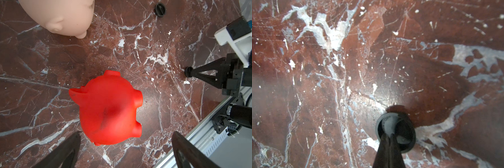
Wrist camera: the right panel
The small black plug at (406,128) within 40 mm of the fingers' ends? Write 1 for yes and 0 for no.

1

